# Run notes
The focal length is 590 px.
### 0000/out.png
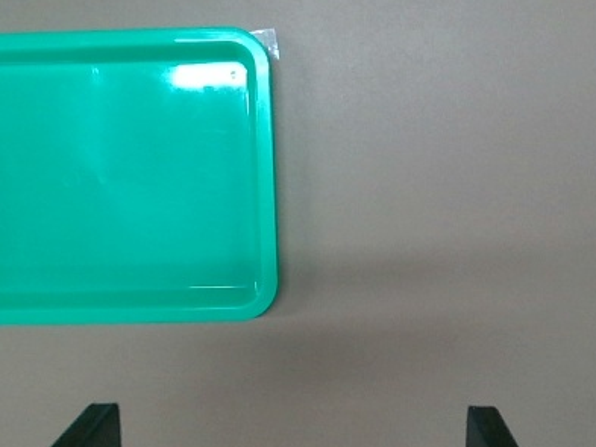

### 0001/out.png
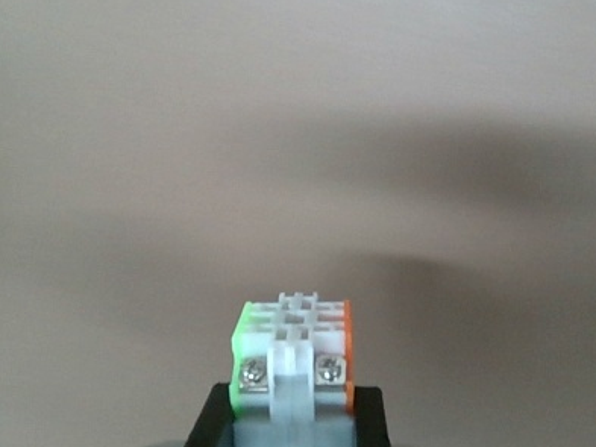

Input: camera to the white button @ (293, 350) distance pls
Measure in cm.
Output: Roughly 14.5 centimetres.
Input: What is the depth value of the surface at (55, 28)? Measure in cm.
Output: Roughly 27.1 centimetres.
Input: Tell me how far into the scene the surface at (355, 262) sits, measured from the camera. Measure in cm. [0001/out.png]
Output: Roughly 26.8 centimetres.
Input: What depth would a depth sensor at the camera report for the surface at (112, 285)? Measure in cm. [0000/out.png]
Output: Roughly 58.0 centimetres.
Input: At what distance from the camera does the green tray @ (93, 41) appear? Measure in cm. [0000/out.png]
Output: Roughly 51.9 centimetres.
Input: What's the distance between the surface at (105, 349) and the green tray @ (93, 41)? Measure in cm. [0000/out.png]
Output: Roughly 29.3 centimetres.
